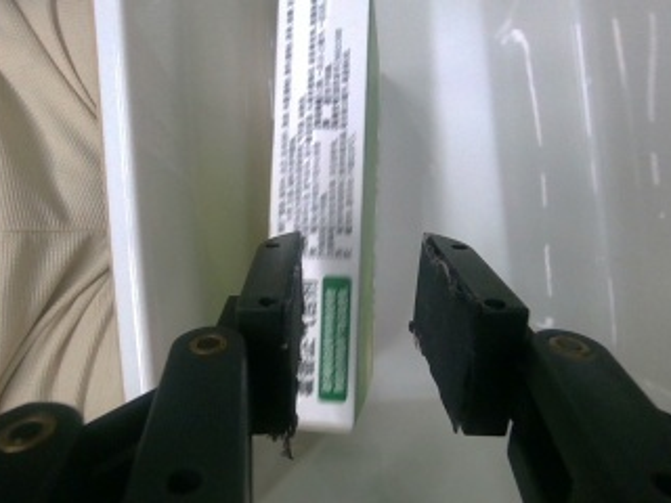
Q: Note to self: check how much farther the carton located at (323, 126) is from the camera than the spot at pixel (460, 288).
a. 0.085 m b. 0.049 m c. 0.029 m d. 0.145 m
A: b
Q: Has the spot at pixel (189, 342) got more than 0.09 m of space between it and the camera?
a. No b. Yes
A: a
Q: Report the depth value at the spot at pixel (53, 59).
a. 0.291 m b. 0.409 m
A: a
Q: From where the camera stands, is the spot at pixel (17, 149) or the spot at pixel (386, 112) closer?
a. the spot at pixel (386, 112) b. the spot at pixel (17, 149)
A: a
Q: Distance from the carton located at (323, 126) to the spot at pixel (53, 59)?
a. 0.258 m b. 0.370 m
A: a
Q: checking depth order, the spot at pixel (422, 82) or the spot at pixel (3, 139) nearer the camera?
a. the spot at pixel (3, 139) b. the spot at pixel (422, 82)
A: b
